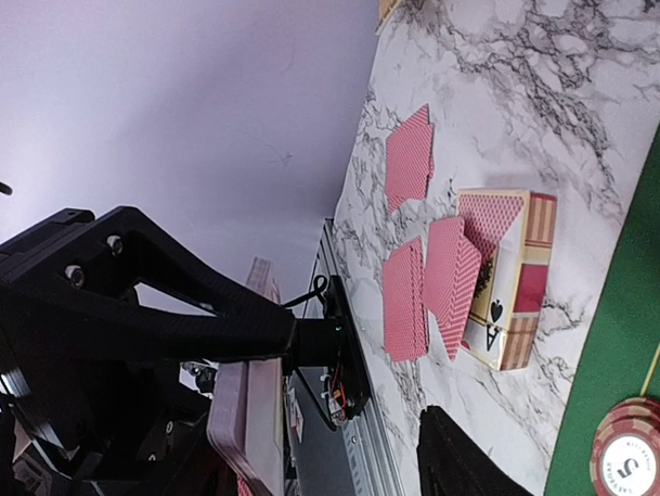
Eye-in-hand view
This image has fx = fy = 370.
1. What's the depth to the card box located at (507,277)?
a) 32.9 centimetres
b) 4.5 centimetres
c) 8.8 centimetres
d) 17.0 centimetres
d
2. What's the depth to the deck located at (248,417)?
a) 5.4 centimetres
b) 8.0 centimetres
c) 11.9 centimetres
d) 3.7 centimetres
b
3. What's the depth to point (55,421)?
a) 9.1 centimetres
b) 6.0 centimetres
c) 13.9 centimetres
a
4. What's the depth to point (299,103)?
a) 49.3 centimetres
b) 89.6 centimetres
c) 294.9 centimetres
d) 162.5 centimetres
a
5. What's the depth to point (616,348)?
a) 35.3 centimetres
b) 24.6 centimetres
c) 11.9 centimetres
d) 17.1 centimetres
c
